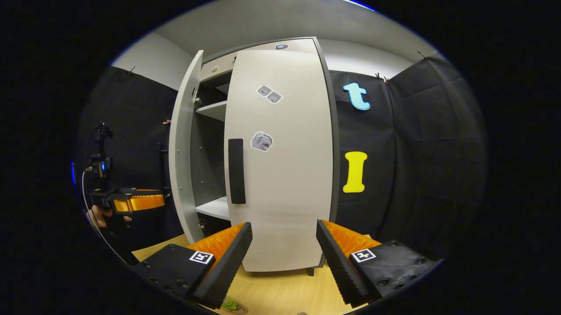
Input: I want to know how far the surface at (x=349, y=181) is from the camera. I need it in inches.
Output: About 33.9 in.
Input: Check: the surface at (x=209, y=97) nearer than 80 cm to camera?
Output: yes
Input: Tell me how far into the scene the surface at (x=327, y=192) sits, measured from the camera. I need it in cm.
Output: It's 31.3 cm away.
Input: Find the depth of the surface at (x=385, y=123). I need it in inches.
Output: Approximately 31.9 in.
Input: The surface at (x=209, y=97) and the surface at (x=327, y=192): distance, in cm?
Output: roughly 63.6 cm
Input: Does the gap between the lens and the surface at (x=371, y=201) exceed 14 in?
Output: yes
